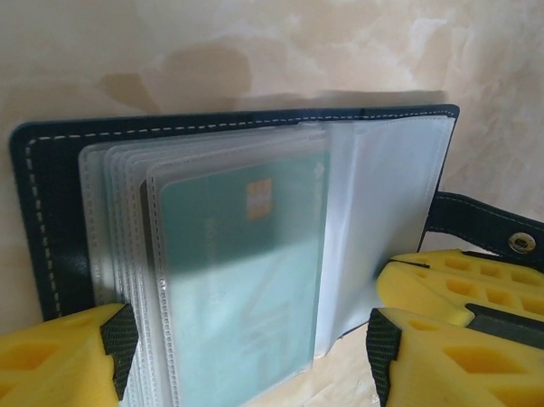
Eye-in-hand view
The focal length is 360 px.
> Which way along the left-right axis of the frame is the hand from the card holder located at (45, 217)?
right
> If the goal is to close the gap to the teal credit card located at (237, 263), should the gripper travel up or down in the image?
up
> Could you work out how the teal credit card located at (237, 263) must move to reach the card holder located at (45, 217), in terms of the camera's left/right, up/down and forward/back? Measure in centimetres. Positive means right and up and forward.
-4.3, +1.4, -2.0
